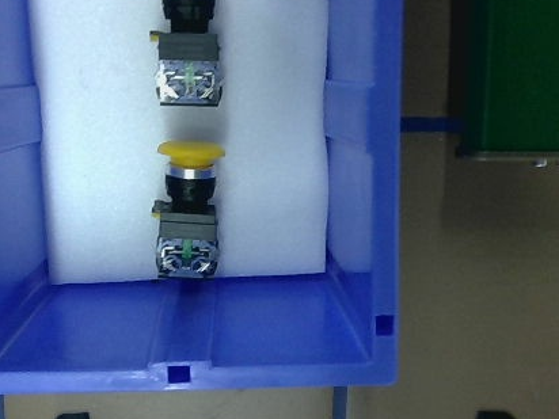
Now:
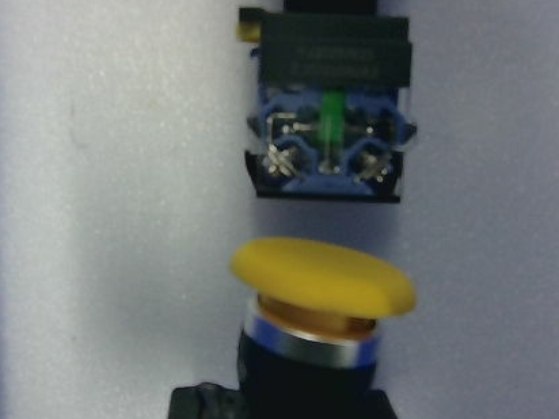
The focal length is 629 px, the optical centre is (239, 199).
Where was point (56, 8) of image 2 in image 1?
[72, 26]
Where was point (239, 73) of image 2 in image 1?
[153, 55]
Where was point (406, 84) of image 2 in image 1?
[218, 60]
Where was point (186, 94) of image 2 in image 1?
[132, 63]
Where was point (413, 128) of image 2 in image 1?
[220, 77]
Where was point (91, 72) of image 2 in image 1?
[89, 54]
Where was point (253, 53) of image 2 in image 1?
[157, 47]
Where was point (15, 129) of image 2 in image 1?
[55, 80]
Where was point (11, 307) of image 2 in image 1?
[55, 162]
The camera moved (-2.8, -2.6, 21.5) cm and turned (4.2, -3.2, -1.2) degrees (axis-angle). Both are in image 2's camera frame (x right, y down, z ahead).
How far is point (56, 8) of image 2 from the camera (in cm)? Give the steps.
Match in image 1: (72, 26)
Lens distortion: small
Corrected for the turn = (72, 26) rotated by (-4.2, 3.2, 1.2) degrees = (115, 74)
Shift in y = 74 - 8 = 66 px
Pixels from centre = 74 - 199 = -125 px
Depth = (focal length * move down - pixels from centre * move ahead) / shift = (629 * (-2.6) - (-125) * 21.5) / 66 = (-1635.4 - (-2687.5)) / 66 = 1052.1 / 66 = 15.9 cm
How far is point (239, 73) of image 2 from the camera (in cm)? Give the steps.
Match in image 1: (153, 55)
Lens distortion: small
Corrected for the turn = (153, 55) rotated by (-4.2, 3.2, 1.2) degrees = (192, 102)
Shift in x = 192 - 239 = -47 px
Pixels from centre = 192 - 239 = -47 px
Depth = (focal length * move right - pixels from centre * move ahead) / shift = (629 * (-2.8) - (-47) * 21.5) / (-47) = (-1761.2 - (-1010.5)) / (-47) = -750.7 / (-47) = 16.0 cm
